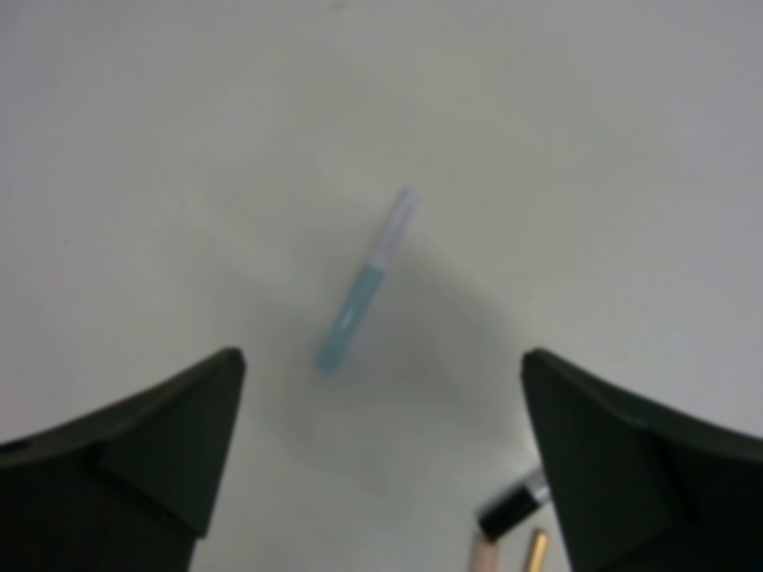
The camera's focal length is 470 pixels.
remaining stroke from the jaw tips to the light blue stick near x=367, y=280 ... 4.5 inches
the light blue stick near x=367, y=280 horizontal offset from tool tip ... left by 0.4 inches
